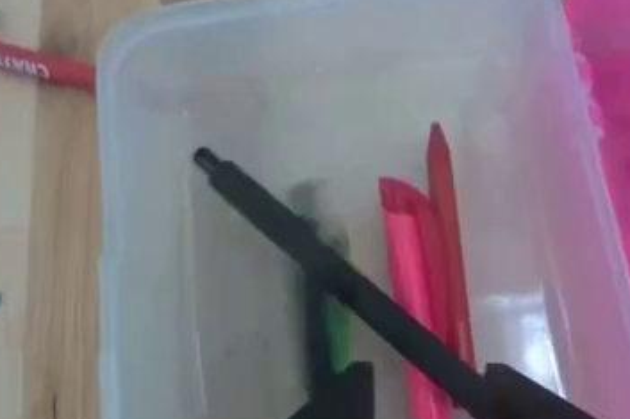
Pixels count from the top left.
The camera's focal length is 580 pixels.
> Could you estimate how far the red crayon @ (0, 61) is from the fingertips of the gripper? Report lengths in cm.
Measured from the fingertips, the red crayon @ (0, 61) is 19.2 centimetres away.
